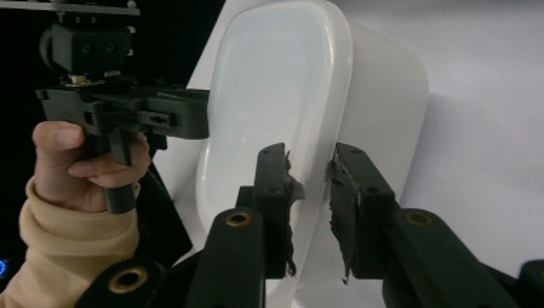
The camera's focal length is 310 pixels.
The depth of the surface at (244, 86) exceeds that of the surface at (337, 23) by 6.8 centimetres.
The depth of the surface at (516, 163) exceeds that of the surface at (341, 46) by 2.8 centimetres.
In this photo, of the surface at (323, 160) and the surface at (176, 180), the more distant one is the surface at (176, 180).
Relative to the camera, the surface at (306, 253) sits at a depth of 9.9 centimetres.
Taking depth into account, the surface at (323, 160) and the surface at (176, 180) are 34.6 centimetres apart.
